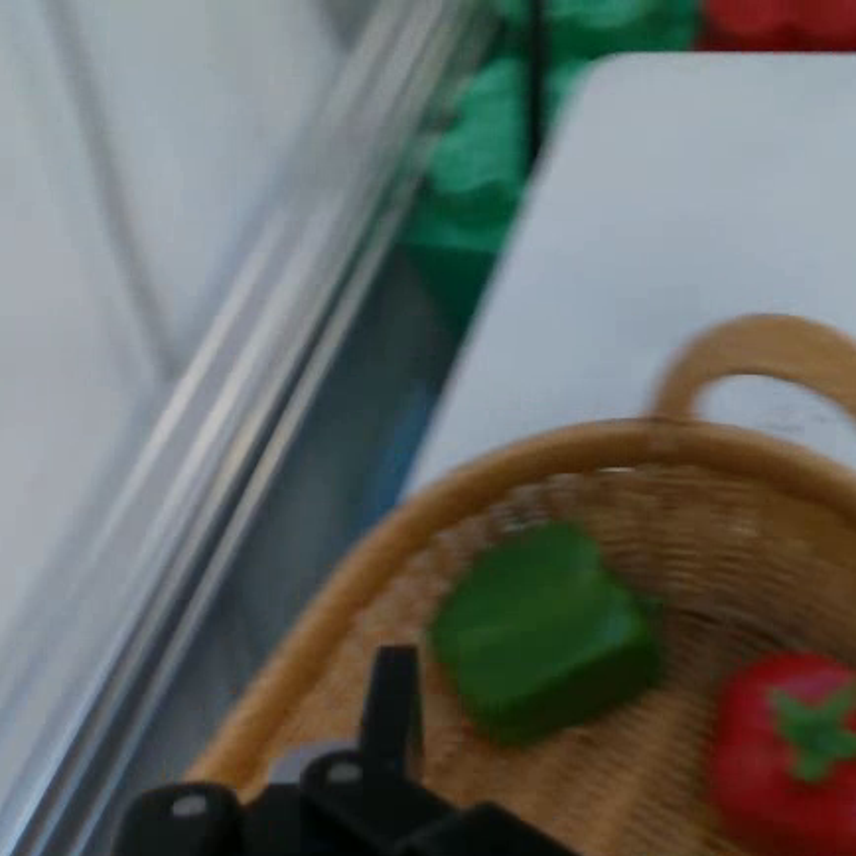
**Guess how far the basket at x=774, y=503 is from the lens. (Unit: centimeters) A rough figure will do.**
roughly 43 cm

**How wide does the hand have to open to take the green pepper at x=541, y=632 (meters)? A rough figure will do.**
roughly 0.07 m

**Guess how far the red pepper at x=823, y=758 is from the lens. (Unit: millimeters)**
roughly 381 mm

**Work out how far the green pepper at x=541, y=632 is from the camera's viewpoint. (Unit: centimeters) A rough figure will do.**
roughly 42 cm

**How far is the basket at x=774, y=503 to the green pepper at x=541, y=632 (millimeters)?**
roughly 98 mm

